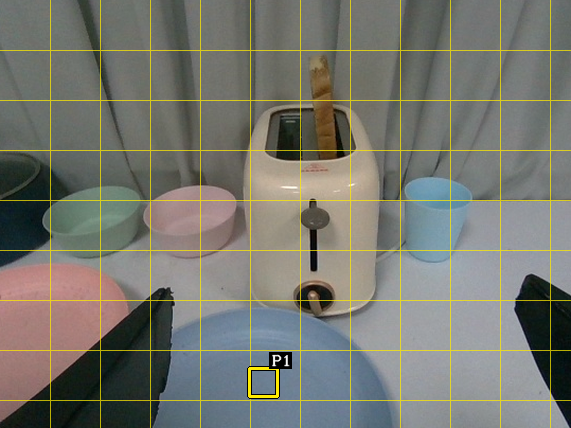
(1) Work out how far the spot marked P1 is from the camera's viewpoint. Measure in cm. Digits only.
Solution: 36.6
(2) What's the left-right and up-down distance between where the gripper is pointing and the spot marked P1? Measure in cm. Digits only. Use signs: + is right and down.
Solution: (-3.5, 25.5)
